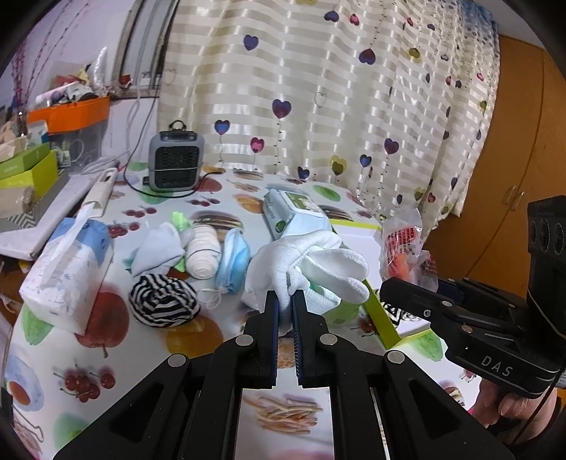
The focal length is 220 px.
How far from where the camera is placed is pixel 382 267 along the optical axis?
0.478 ft

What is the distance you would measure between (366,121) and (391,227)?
64.7 cm

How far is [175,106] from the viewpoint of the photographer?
46.2cm

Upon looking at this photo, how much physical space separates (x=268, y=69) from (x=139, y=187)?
480 mm

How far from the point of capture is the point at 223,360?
0.066 meters

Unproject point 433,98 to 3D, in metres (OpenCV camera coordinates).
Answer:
(0.609, -0.574, 0.580)

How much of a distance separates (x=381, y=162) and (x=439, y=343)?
712 millimetres

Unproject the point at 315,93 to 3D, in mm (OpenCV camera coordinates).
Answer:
(100, -440, 541)

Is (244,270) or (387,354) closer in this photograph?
(387,354)

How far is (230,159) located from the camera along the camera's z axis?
622 mm

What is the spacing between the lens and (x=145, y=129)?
0.517 m

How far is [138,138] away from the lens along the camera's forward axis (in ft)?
1.723

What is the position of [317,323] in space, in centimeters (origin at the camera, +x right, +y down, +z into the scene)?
(1.5, 3.6, 8.8)

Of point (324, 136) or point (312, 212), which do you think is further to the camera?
point (324, 136)

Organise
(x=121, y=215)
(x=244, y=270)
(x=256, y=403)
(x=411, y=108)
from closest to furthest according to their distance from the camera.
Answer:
(x=256, y=403)
(x=244, y=270)
(x=121, y=215)
(x=411, y=108)

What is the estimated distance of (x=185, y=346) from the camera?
0.197m

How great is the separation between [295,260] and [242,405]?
0.526ft

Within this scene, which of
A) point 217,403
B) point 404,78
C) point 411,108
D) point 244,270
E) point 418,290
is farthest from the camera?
point 411,108

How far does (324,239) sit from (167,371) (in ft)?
0.363

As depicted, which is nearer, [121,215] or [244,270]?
[244,270]

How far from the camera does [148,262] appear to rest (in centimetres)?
23.3

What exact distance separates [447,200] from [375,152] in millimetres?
459

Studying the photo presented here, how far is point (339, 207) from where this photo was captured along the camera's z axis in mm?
596
